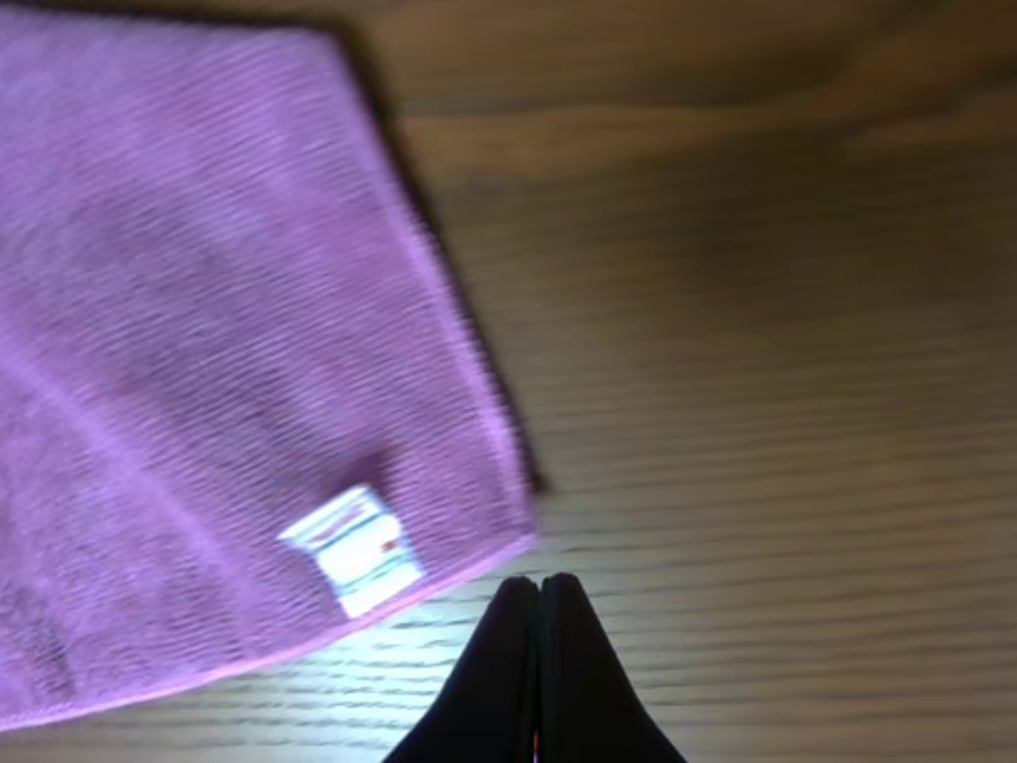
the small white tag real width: 2.2 centimetres
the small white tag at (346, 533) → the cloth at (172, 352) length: 6.1 centimetres
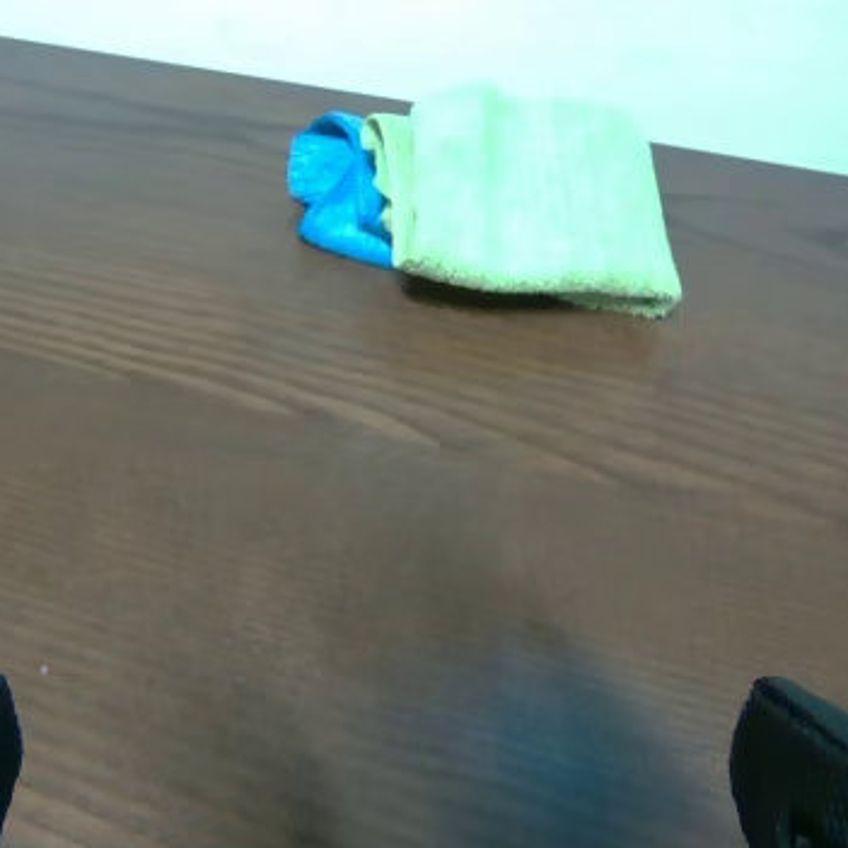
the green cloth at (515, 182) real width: 14.3 centimetres
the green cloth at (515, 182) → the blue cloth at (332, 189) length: 10.1 centimetres
